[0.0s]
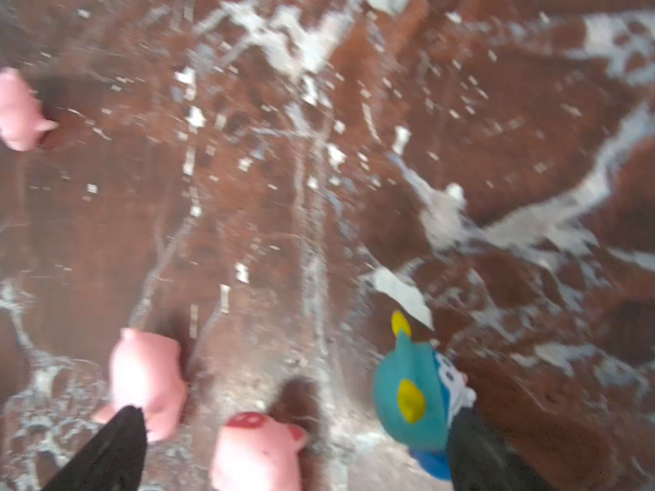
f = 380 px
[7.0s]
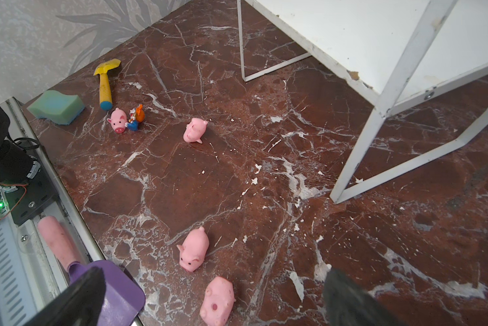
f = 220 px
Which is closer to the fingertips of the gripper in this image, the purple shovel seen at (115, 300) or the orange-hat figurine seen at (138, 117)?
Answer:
purple shovel
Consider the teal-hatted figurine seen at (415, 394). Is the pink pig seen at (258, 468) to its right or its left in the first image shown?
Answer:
left
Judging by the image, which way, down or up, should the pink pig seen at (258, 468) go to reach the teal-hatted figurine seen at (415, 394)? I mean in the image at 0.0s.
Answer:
up
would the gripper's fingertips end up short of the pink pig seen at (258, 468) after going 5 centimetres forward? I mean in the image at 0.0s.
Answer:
no
